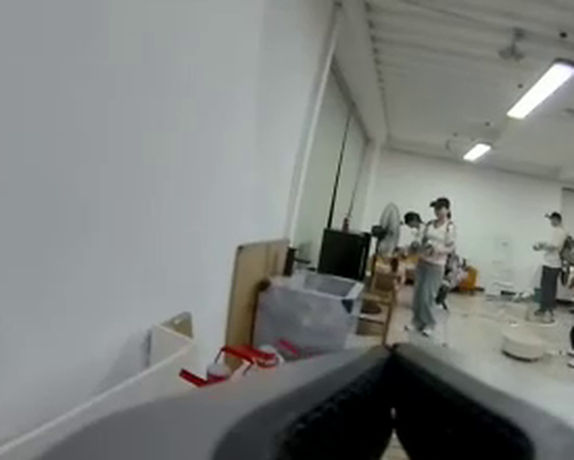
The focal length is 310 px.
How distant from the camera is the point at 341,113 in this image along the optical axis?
136.24 inches

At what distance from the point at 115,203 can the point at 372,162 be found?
4.128m

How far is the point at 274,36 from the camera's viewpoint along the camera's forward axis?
131.5 cm

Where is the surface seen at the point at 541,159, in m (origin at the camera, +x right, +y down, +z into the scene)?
(4.099, -1.100, 3.941)

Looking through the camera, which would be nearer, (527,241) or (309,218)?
(309,218)

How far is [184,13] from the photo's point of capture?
2.699 ft

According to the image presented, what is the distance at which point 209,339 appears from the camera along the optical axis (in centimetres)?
140.0

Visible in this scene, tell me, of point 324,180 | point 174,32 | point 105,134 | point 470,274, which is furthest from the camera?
point 470,274

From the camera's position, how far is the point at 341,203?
4115mm

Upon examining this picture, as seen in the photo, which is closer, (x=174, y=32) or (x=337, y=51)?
(x=174, y=32)

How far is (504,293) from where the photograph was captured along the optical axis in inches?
151.19

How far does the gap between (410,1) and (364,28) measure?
519mm

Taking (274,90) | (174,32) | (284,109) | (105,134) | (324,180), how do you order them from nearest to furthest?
(105,134) < (174,32) < (274,90) < (284,109) < (324,180)

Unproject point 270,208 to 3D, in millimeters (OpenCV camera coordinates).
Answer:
(-94, -119, 1766)

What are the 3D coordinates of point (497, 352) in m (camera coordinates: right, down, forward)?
(2.093, 1.351, 2.702)

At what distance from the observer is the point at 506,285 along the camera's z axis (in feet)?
12.599

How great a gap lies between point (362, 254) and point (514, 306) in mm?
2885

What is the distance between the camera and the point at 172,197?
3.358ft

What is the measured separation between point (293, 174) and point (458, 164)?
11.031ft

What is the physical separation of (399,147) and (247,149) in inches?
145.87

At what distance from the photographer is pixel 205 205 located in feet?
3.939

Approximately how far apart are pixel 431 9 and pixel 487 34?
1.743 ft

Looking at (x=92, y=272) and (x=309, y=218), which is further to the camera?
(x=309, y=218)
